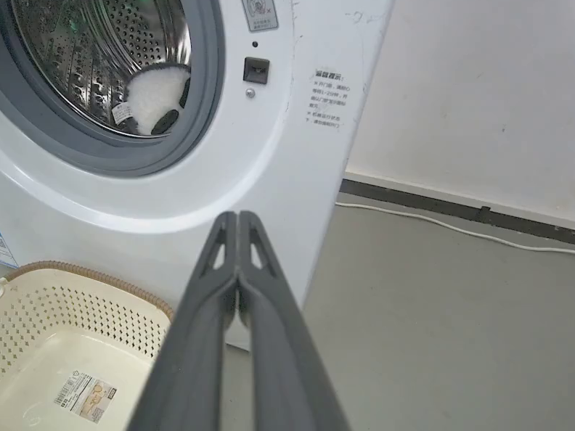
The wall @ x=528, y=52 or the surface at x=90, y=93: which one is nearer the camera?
The surface at x=90, y=93.

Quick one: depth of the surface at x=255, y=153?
Approx. 0.368 m.

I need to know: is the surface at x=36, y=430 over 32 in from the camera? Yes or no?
No.

